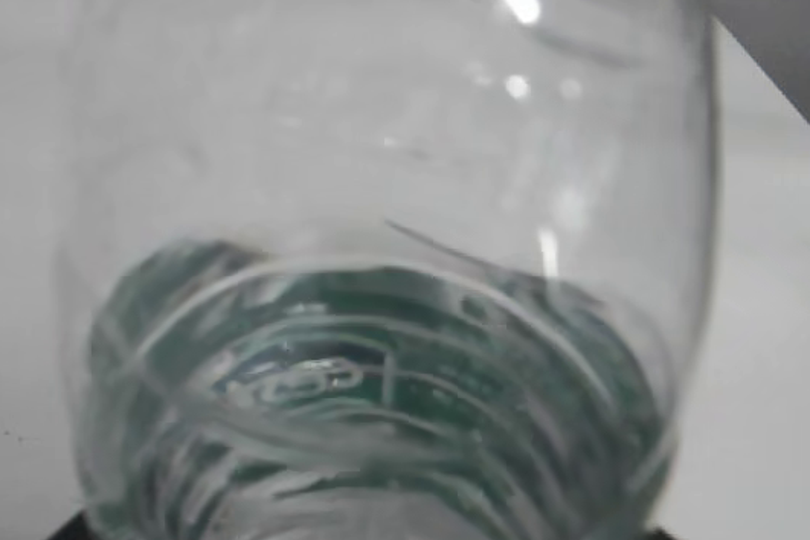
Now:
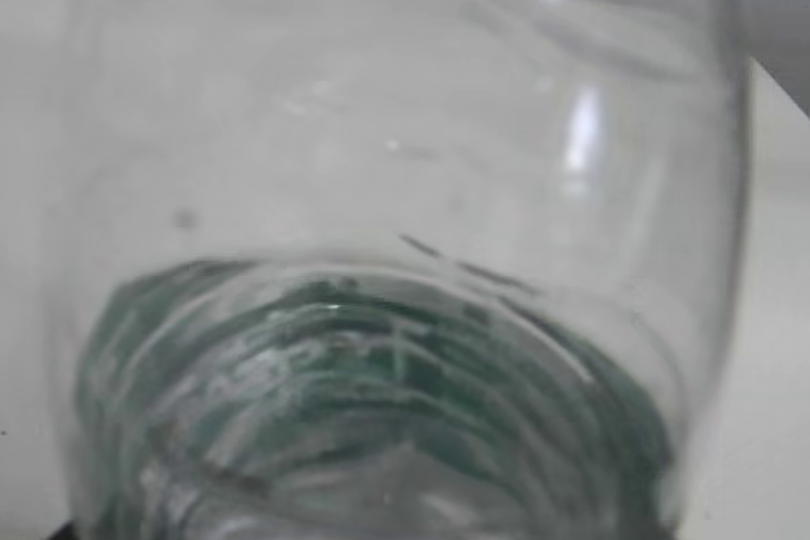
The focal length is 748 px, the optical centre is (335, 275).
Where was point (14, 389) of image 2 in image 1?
[20, 445]
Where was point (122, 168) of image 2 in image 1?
[103, 201]
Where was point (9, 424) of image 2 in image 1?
[19, 481]
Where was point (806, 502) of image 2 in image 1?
[777, 484]
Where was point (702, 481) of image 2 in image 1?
[678, 472]
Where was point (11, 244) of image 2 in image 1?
[2, 294]
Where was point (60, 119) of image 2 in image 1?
[37, 154]
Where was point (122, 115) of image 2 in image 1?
[98, 144]
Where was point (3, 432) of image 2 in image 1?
[14, 489]
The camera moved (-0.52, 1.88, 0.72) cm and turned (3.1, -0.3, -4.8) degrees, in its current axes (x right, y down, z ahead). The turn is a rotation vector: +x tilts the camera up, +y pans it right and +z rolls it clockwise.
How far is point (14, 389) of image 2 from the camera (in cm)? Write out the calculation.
In image 1: (20, 445)
Lens distortion: small
With the camera's turn undone = (20, 445) rotated by (-3.1, 0.3, 4.8) degrees = (6, 460)
Disparity in y = 460 - 389 = 71 px
Pixels from centre = 460 - 275 = 185 px
Depth = (focal length * move down - pixels from centre * move ahead) / disparity = (748 * 1.88 - 185 * 0.72) / 71 = (1406.24 - 133.2) / 71 = 1273.04 / 71 = 17.9 cm
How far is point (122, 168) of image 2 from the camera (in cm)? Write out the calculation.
In image 1: (103, 201)
Lens distortion: small
With the camera's turn undone = (103, 201) rotated by (-3.1, 0.3, 4.8) degrees = (114, 223)
Disparity in y = 223 - 168 = 55 px
Pixels from centre = 223 - 275 = -52 px
Depth = (focal length * move down - pixels from centre * move ahead) / disparity = (748 * 1.88 - (-52) * 0.72) / 55 = (1406.24 - (-37.44)) / 55 = 1443.68 / 55 = 26.2 cm
